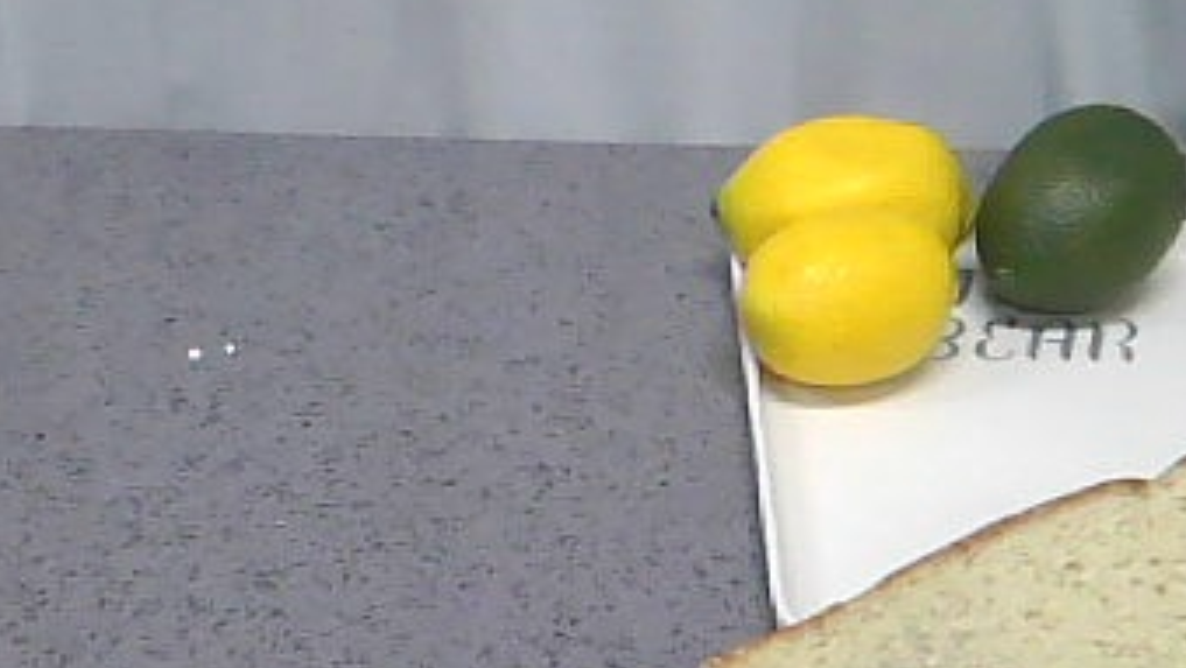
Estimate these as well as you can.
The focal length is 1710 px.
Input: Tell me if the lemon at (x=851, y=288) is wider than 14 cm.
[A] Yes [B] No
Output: [B] No
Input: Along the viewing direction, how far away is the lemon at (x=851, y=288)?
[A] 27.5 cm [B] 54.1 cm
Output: [B] 54.1 cm
